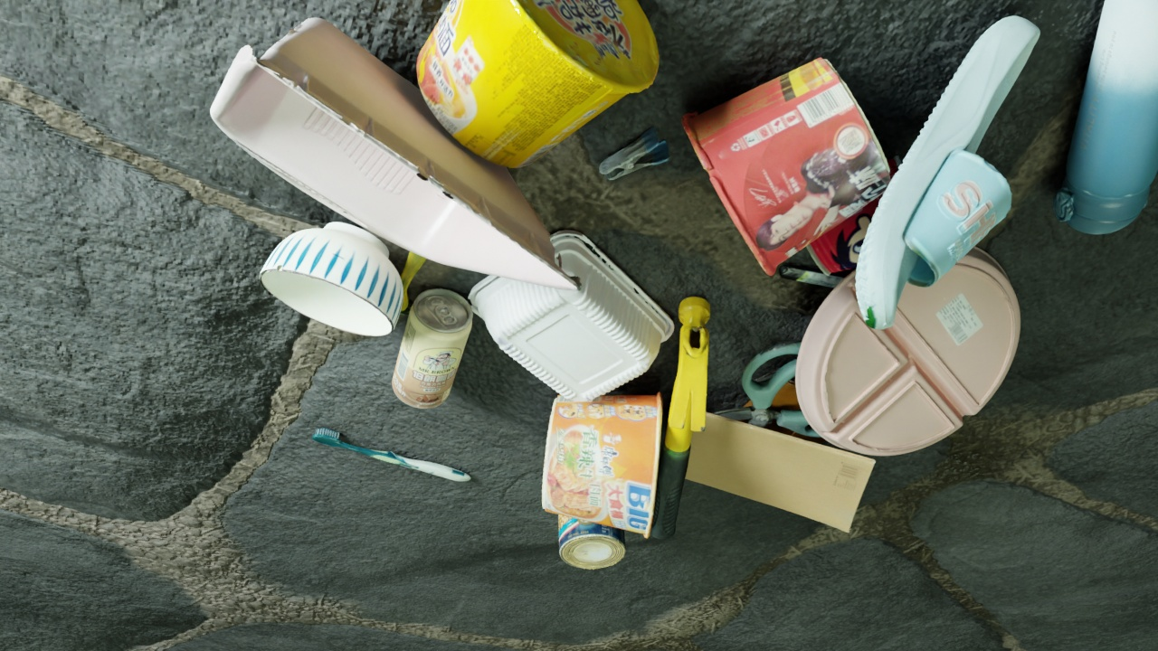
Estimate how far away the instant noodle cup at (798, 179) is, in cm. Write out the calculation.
Opposite edges: (685, 115), (774, 273)
Actual size ~ 13.4 cm
Apparent size = sqrt((774 - 685)**2 + (273 - 115)**2) = 181 px
Focal length ~ 830 px
Distance from the camera = focal length * actual size / apparent size = 830 * 13.4 / 181 = 61.4 cm
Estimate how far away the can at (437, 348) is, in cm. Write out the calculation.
Opposite edges: (450, 290), (411, 406)
Actual size ~ 11.7 cm
Apparent size = sqrt((450 - 411)**2 + (406 - 290)**2) = 122 px
Distance from the camera = focal length * actual size / apparent size = 830 * 11.7 / 122 = 79.6 cm
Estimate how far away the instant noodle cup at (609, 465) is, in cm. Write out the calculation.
Opposite edges: (643, 395), (644, 537)
Actual size ~ 14.7 cm
Apparent size = sqrt((644 - 643)**2 + (537 - 395)**2) = 142 px
Distance from the camera = focal length * actual size / apparent size = 830 * 14.7 / 142 = 85.9 cm
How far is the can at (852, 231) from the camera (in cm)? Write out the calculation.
Opposite edges: (898, 165), (812, 258)
Actual size ~ 10.5 cm
Apparent size = sqrt((898 - 812)**2 + (258 - 165)**2) = 127 px
Distance from the camera = focal length * actual size / apparent size = 830 * 10.5 / 127 = 68.6 cm
